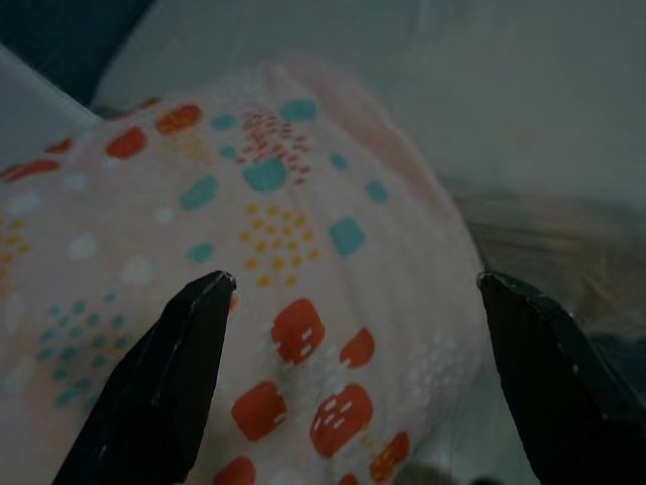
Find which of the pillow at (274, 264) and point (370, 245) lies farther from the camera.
It's point (370, 245).

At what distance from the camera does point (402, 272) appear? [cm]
About 27.6 centimetres from the camera.

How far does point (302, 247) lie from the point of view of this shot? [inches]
Looks like 9.5 inches.

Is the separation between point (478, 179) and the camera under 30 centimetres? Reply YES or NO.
NO

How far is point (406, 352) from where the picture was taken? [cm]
Looks like 26.1 centimetres.

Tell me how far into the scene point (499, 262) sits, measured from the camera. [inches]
20.3 inches, roughly.

